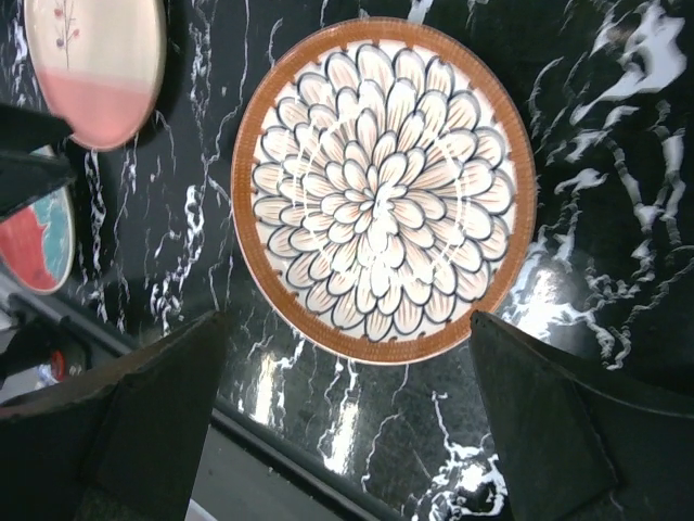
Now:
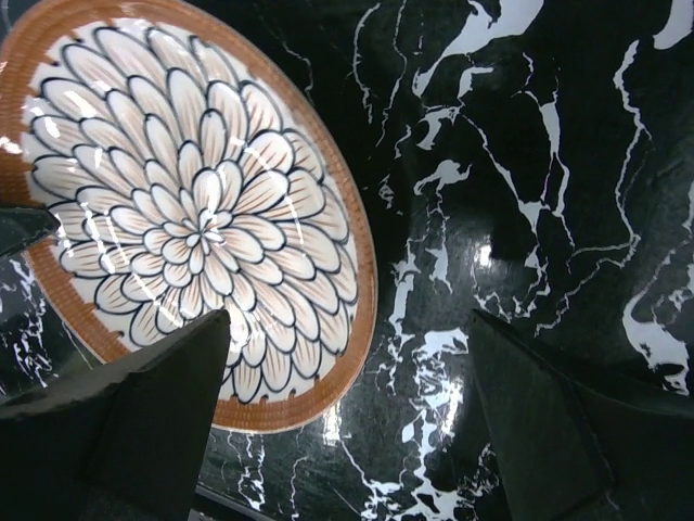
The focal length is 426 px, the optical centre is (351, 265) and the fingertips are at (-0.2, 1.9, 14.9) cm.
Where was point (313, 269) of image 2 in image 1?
[463, 237]
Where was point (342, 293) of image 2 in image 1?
[487, 255]
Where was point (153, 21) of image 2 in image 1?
[409, 43]
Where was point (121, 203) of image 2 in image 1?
[315, 171]
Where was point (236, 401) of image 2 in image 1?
[366, 339]
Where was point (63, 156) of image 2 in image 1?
[287, 129]
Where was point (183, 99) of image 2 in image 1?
[397, 101]
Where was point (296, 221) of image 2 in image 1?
[459, 199]
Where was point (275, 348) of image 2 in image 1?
[409, 301]
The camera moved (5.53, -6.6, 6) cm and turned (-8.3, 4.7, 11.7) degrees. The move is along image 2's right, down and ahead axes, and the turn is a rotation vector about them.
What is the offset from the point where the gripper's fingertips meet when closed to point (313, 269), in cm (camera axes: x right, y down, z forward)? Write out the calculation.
Match in image 1: (463, 237)
Lens distortion: small
With the camera's turn undone = (463, 237) rotated by (8.3, -4.7, -11.7) degrees = (414, 156)
Shift in y = 156 - 269 = -113 px
Pixels from centre = 156 - 265 = -109 px
Depth = (focal length · move down - pixels from centre · move ahead) / shift = (426 · (-6.6) - (-109) · 6) / (-113) = (-2811.6 - (-654)) / (-113) = -2157.6 / (-113) = 19.1 cm
Right of the camera = (x - centre x) · depth / focal length = (313 - 351) · 19.1 / 426 = -1.7 cm
Down from the camera = (y - centre y) · depth / focal length = (269 - 265) · 19.1 / 426 = 0.2 cm
From the fingertips = (right, down, depth) - fingertips = (-1.7, 0.2, 19.1) - (-0.2, 1.9, 14.9) = (-1.5, -1.7, 4.2) cm
Between the fingers? no
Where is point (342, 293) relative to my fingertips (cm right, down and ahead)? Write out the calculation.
Match in image 1: (487, 255)
Lens distortion: small
With the camera's turn undone = (487, 255) rotated by (8.3, -4.7, -11.7) degrees = (441, 170)
Shift in y = 170 - 293 = -123 px
Pixels from centre = 170 - 265 = -95 px
Depth = (focal length · move down - pixels from centre · move ahead) / shift = (426 · (-6.6) - (-95) · 6) / (-123) = (-2811.6 - (-570)) / (-123) = -2241.6 / (-123) = 18.2 cm
Right of the camera = (x - centre x) · depth / focal length = (342 - 351) · 18.2 / 426 = -0.4 cm
Down from the camera = (y - centre y) · depth / focal length = (293 - 265) · 18.2 / 426 = 1.2 cm
From the fingertips = (right, down, depth) - fingertips = (-0.4, 1.2, 18.2) - (-0.2, 1.9, 14.9) = (-0.2, -0.7, 3.3) cm
Between the fingers? no
